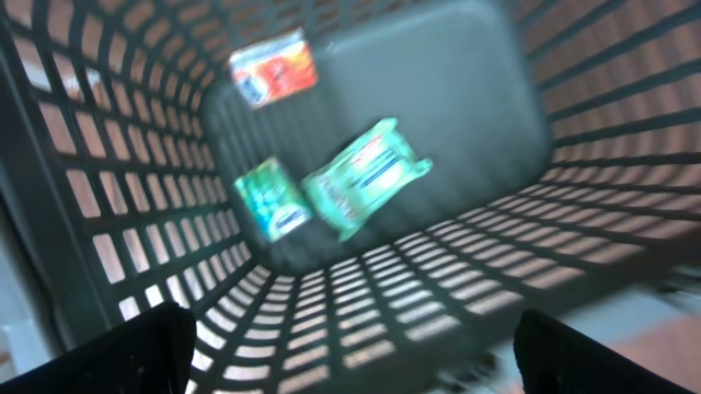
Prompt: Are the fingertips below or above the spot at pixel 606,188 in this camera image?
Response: below

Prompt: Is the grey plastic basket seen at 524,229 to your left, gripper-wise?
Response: no

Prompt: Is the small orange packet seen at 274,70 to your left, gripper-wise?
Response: yes

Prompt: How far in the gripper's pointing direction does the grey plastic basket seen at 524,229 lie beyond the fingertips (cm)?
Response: 17.1 cm

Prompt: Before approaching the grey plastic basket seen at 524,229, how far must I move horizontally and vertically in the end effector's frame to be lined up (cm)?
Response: right by 13.6 cm / down by 7.3 cm

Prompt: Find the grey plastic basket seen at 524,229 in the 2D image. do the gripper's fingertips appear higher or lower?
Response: lower

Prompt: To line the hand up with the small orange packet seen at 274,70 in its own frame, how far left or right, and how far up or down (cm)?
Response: left by 7.5 cm / up by 3.2 cm

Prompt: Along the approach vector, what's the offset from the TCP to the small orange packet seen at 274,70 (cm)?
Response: 29.0 cm

